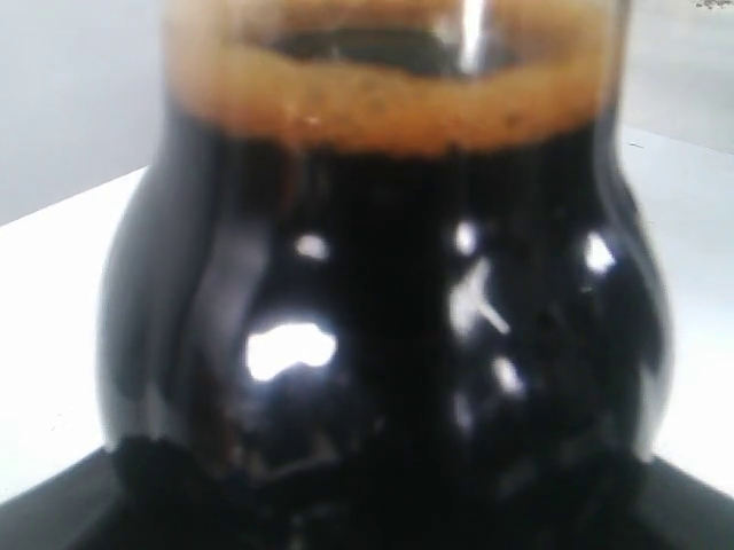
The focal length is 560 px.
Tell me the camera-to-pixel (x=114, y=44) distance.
0.497m.
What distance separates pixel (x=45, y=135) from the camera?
0.484m.
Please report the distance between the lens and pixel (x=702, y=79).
0.835m.
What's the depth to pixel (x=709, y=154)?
0.612m.
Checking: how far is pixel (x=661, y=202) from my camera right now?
0.523m.
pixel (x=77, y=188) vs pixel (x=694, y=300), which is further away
Pixel (x=77, y=188).
